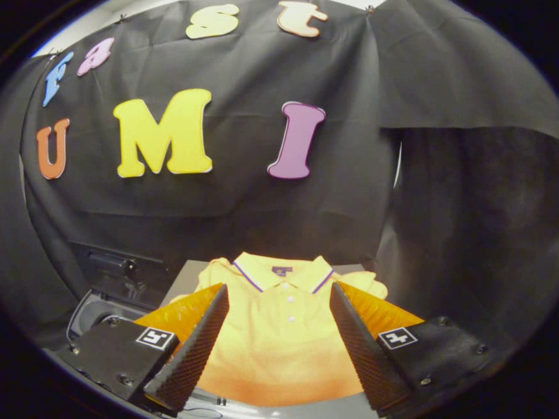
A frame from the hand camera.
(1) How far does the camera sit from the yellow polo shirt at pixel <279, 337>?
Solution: Depth: 21.0cm.
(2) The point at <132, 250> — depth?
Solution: Maybe 71.7cm.
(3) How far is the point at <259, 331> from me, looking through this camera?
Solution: It's about 21.7cm away.
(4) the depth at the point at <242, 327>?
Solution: Roughly 21.7cm from the viewpoint.
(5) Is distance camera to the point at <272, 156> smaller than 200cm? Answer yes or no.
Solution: Yes.
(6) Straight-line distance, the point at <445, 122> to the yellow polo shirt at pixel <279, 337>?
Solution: I get 60.2cm.
